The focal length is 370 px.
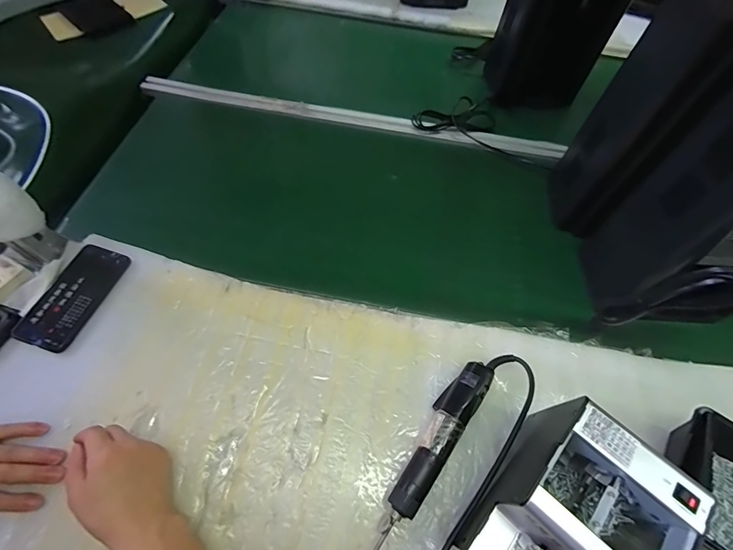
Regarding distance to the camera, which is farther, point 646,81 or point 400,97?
point 400,97

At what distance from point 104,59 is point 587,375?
1135 mm

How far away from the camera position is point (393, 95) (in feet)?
3.56

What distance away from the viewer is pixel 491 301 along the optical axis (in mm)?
585

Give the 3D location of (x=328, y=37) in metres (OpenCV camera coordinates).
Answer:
(-0.102, -0.640, 0.996)

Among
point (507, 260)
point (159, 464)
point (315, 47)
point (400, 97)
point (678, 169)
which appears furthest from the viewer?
point (400, 97)

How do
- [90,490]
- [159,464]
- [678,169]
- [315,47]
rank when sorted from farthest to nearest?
[315,47], [678,169], [159,464], [90,490]

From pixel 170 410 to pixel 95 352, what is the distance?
0.14 metres

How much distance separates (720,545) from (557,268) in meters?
0.38

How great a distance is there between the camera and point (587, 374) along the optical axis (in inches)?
20.17

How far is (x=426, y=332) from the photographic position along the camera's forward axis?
53.5 centimetres

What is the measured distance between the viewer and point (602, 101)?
0.57m

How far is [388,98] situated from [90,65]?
2.376ft

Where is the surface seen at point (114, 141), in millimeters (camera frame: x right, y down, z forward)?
(-509, -269, 751)

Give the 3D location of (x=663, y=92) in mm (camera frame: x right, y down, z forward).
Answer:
(366, -225, 456)

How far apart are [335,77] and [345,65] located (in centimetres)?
4.4

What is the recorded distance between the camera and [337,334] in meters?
0.52

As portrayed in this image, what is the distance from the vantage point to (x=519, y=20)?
2.419ft

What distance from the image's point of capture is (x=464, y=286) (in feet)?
1.96

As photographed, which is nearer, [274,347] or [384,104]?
[274,347]

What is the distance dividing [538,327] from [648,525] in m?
0.25

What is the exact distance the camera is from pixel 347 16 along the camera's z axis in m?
1.00

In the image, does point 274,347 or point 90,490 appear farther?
point 274,347
